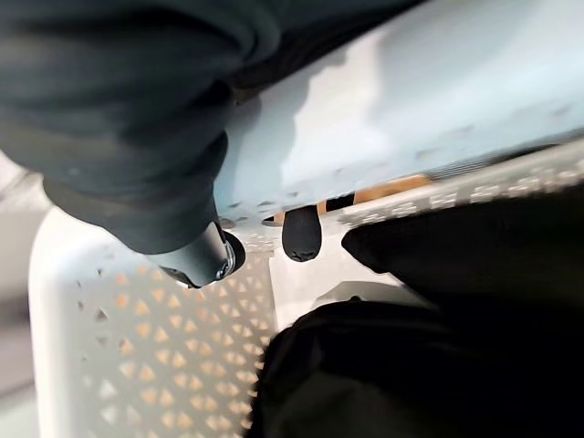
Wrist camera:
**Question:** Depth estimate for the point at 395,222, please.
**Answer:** The camera is 0.189 m from the point at 395,222.

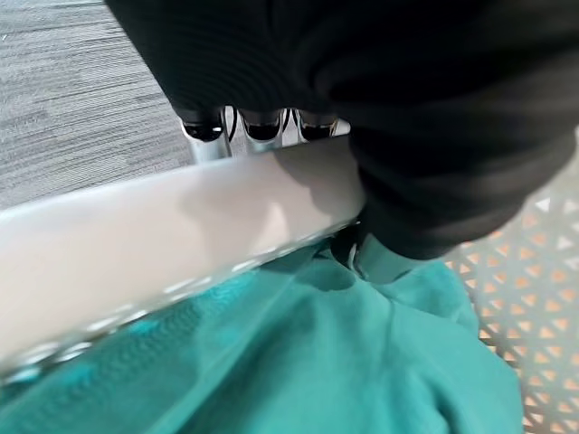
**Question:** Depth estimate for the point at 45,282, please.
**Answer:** The camera is 0.065 m from the point at 45,282.

